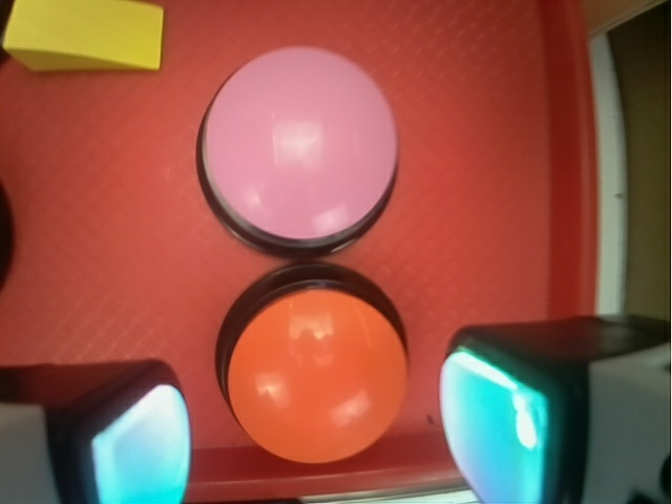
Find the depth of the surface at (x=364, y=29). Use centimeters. 16.4 centimeters.
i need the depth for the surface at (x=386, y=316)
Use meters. 0.136 meters.
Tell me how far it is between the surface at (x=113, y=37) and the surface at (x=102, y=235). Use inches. 3.5 inches.
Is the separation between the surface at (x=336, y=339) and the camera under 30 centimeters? Yes.
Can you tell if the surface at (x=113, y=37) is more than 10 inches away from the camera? No.
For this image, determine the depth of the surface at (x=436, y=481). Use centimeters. 16.6 centimeters.
